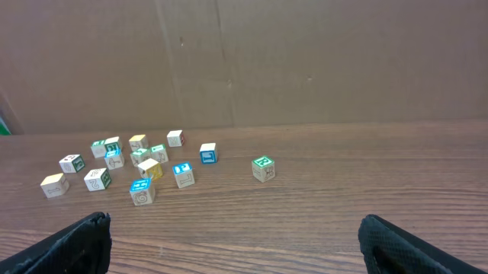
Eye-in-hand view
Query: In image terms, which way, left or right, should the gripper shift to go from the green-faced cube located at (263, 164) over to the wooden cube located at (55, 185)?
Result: left
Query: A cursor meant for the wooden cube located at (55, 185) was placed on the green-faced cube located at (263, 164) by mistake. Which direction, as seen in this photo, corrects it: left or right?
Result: left
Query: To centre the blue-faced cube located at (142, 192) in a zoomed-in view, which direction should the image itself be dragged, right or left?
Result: right
